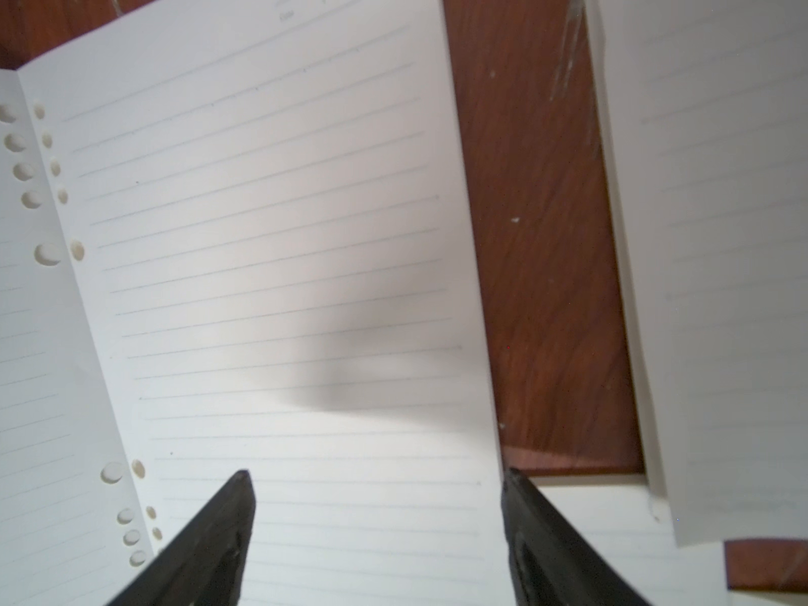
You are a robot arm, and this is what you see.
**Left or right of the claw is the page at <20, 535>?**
Left

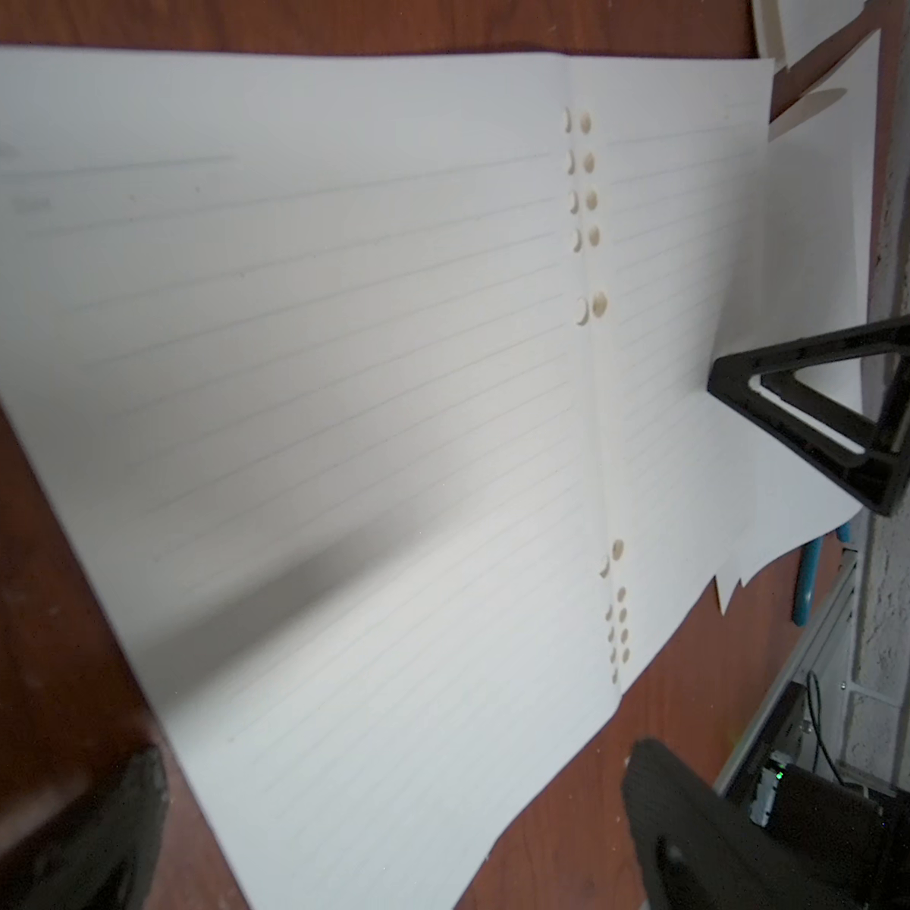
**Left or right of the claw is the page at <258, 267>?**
Left

